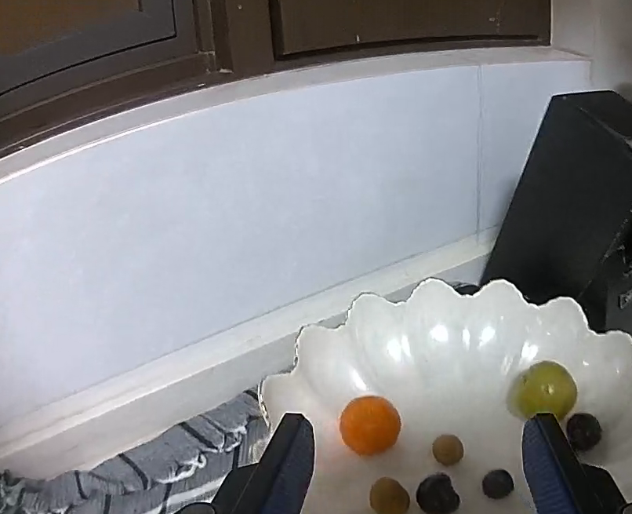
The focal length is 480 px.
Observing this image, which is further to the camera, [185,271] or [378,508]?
[185,271]

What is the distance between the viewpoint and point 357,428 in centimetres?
32.5

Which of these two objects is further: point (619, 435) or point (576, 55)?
point (576, 55)

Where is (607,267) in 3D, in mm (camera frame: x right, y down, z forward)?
(225, 5, 327)

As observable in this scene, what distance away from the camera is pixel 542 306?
0.372m

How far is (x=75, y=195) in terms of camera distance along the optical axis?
0.317 m

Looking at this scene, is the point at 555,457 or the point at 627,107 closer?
the point at 555,457

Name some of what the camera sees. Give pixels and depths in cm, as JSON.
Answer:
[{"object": "green plum", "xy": [541, 389], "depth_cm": 30.9}, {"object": "white scalloped dish", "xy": [470, 316], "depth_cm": 39.8}, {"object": "black knife block", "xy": [589, 215], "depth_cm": 32.6}]

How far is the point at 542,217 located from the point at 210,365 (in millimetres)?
311

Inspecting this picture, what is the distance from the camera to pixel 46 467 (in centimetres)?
35.1

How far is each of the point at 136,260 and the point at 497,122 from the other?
1.187ft

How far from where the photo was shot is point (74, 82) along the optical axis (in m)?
0.403

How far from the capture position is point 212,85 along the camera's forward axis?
382 millimetres

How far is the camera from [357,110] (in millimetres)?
387

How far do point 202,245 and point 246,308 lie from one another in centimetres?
7.4

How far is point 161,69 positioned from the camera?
16.71 inches

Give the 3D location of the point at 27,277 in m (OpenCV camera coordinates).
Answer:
(-0.221, 0.010, 0.319)

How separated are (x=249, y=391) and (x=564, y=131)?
1.115 feet
